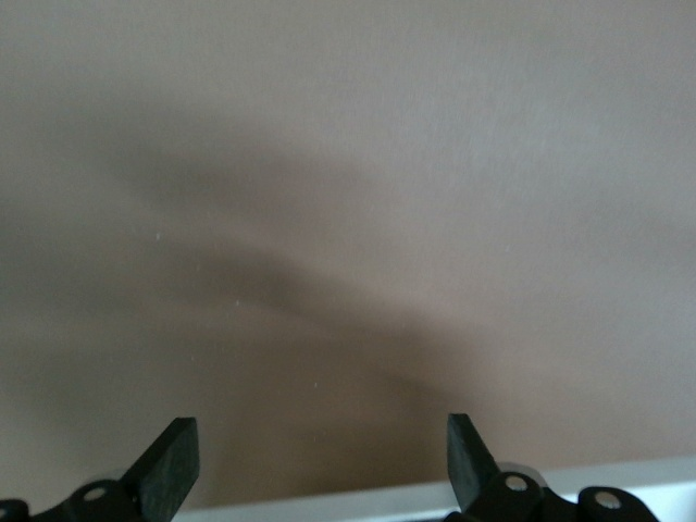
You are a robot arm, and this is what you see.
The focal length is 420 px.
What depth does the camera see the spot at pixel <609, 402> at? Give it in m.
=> 0.304 meters
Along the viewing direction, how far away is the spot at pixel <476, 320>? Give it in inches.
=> 11.1 inches
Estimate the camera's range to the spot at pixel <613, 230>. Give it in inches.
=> 10.4 inches
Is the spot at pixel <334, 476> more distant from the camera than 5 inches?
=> Yes
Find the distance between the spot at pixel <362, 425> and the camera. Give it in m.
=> 0.306 meters
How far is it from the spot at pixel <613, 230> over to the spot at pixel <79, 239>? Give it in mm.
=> 335 millimeters
